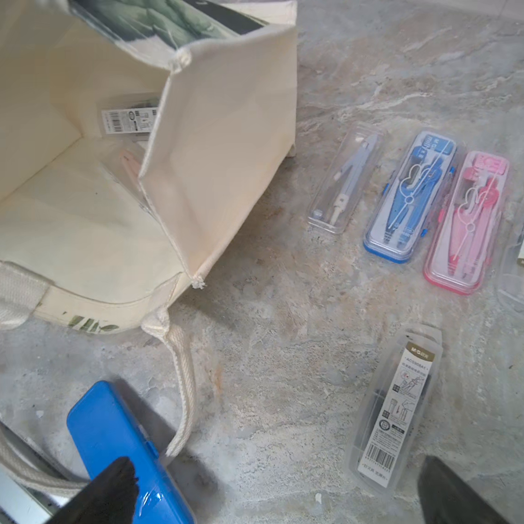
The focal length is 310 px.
**Laying a cloth over one half of the frame, right or left, which half leaves the blue-lidded case near (422, 177) covered?**
Right.

**Between saying the blue-lidded case near (422, 177) is on the photo's right and saying it is on the photo's left, which is the mistake, the second or the first?**
The second.

